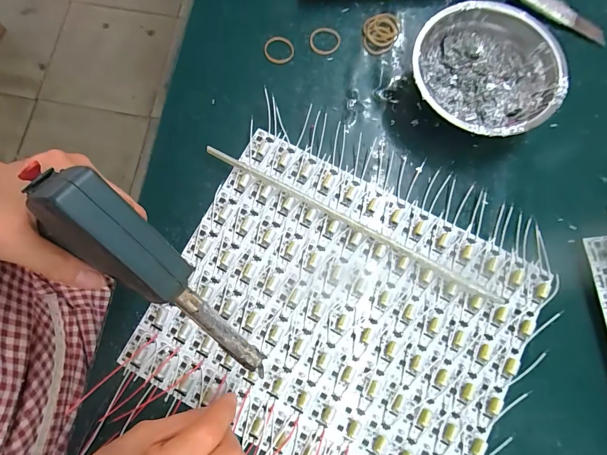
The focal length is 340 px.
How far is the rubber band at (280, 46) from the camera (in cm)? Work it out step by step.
Opposite edges: (263, 50), (295, 50)
True span: about 3.2 cm
Span in the image = 295 - 263 = 32 px
Depth = focal length * true span / span in the image = 340 * 3.2 / 32 = 34.0 cm
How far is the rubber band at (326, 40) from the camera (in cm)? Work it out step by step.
Opposite edges: (308, 41), (341, 41)
True span: about 3.2 cm
Span in the image = 341 - 308 = 33 px
Depth = focal length * true span / span in the image = 340 * 3.2 / 33 = 33.0 cm
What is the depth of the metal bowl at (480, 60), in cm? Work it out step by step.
Opposite edges: (411, 70), (568, 70)
True span: about 14.2 cm
Span in the image = 568 - 411 = 157 px
Depth = focal length * true span / span in the image = 340 * 14.2 / 157 = 30.8 cm
